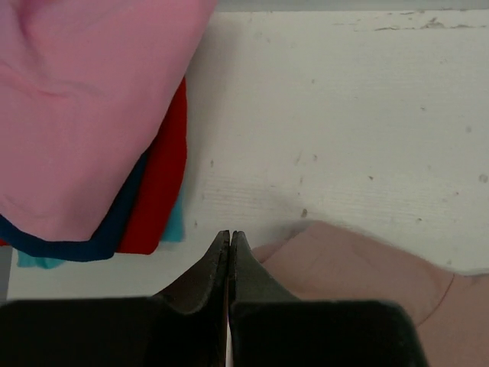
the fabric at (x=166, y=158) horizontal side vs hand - left
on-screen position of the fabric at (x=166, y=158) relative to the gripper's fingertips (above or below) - above
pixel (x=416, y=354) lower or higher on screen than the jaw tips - lower
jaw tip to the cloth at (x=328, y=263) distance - 16.0cm
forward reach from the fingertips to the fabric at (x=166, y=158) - 11.2cm
